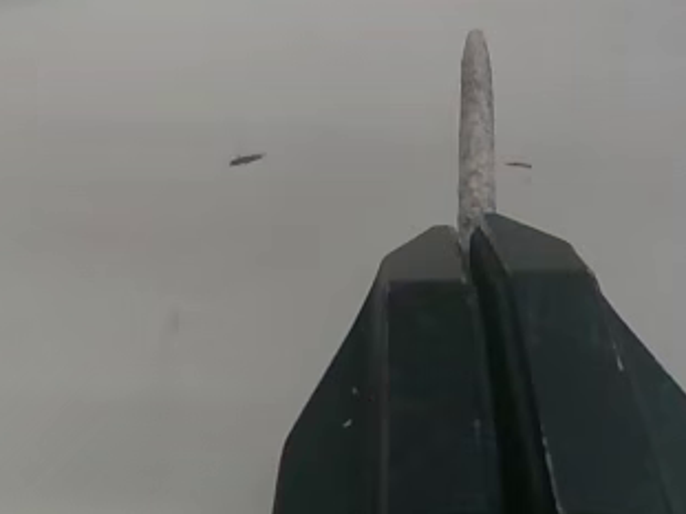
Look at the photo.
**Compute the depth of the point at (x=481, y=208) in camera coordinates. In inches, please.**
4.4 in.

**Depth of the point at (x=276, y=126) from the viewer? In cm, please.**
20.8 cm.

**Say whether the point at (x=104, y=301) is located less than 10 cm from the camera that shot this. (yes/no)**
No.

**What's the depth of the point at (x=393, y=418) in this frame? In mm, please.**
64 mm.

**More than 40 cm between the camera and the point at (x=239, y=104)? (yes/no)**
No.

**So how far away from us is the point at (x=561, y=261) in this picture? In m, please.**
0.079 m.

